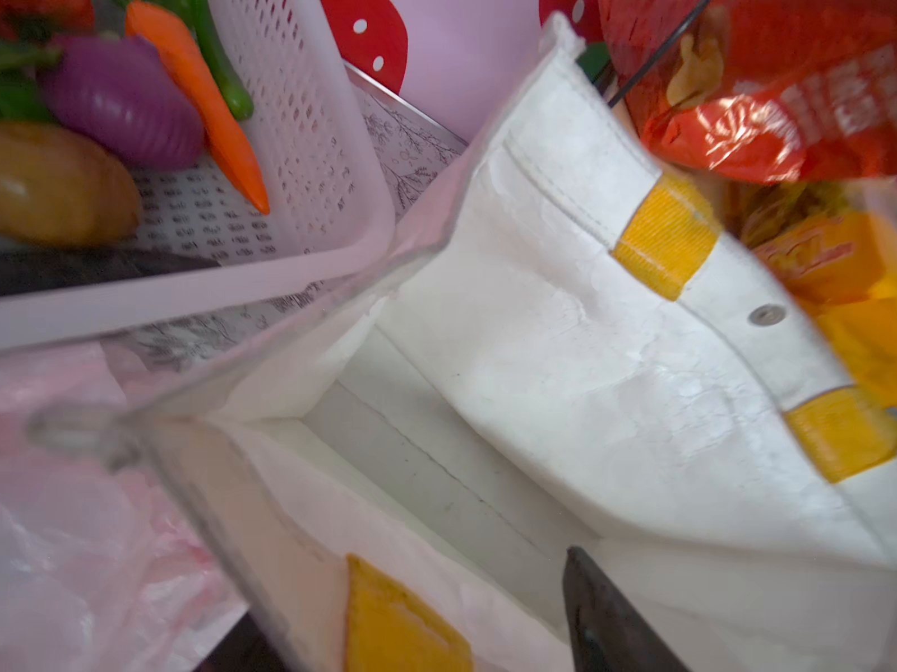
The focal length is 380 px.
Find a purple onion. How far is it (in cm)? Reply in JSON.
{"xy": [112, 96], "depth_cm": 19.7}
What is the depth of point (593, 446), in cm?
25.8
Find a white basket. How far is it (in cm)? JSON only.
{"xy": [326, 232], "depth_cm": 24.7}
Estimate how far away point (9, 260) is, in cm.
18.0
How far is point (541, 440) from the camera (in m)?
0.275
